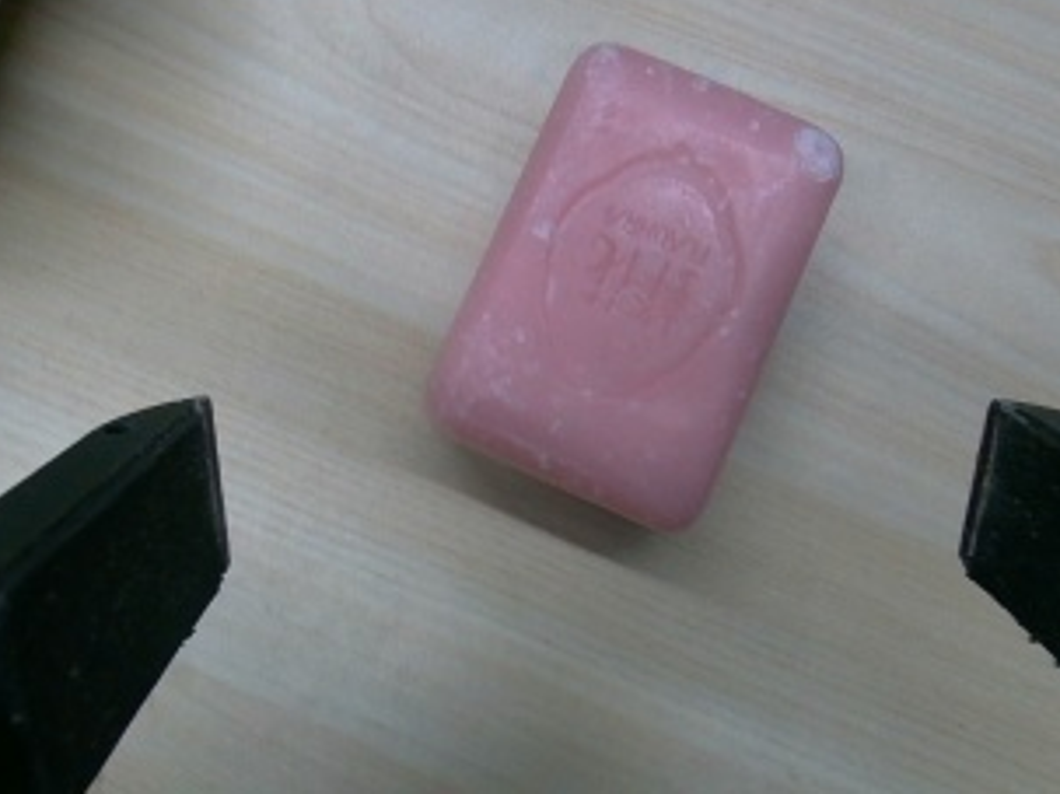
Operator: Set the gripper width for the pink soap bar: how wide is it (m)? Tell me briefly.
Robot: Looks like 0.052m.
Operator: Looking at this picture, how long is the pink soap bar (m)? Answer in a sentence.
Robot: It comes to about 0.075m.
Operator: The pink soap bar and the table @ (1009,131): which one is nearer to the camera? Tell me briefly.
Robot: The pink soap bar, by the look of it.
